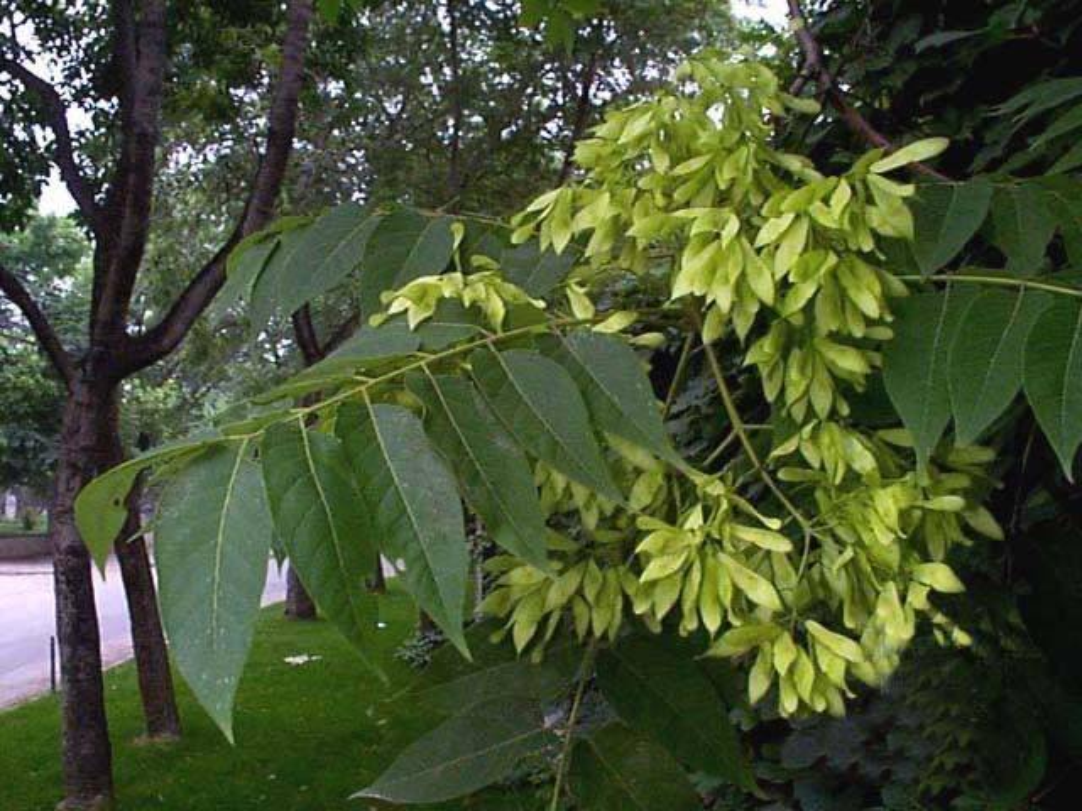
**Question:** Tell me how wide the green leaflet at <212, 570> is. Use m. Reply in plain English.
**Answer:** The breadth of the green leaflet at <212, 570> is about 0.039 m.

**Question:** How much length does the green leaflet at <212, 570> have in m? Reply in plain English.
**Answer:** The span of the green leaflet at <212, 570> along its longest direction is 0.104 m.

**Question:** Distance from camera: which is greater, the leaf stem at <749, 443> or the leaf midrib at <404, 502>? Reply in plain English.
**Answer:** Between the leaf midrib at <404, 502> and the leaf stem at <749, 443>, the one that lies farther from the camera is the leaf stem.

